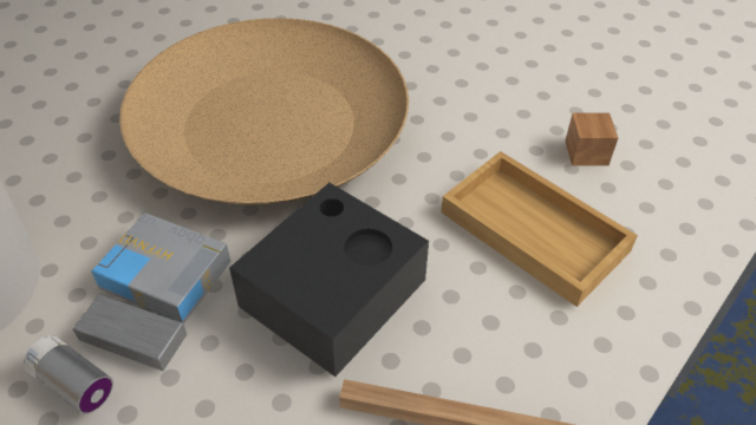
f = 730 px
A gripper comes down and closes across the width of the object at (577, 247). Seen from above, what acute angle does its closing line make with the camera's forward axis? 45 degrees.
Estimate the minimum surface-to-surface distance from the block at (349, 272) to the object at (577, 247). 5.6 cm.
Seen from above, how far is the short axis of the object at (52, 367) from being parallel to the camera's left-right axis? 56 degrees.
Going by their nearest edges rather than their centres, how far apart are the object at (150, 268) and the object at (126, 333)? 0.6 cm.
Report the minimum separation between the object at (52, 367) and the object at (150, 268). 4.8 cm.
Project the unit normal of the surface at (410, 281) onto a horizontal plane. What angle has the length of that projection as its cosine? 0 degrees.
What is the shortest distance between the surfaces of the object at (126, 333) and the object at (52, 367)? 1.0 cm.
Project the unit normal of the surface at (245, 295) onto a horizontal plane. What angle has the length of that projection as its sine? 90 degrees.
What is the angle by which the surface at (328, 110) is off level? 0 degrees.
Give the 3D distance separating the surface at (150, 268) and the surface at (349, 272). 13.7 cm.
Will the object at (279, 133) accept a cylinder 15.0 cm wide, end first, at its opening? Yes.
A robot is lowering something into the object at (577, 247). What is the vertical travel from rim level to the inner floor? 1.3 cm.
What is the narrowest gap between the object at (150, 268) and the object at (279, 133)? 2.4 cm.
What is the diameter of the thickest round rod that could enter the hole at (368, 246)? 3.1 cm.
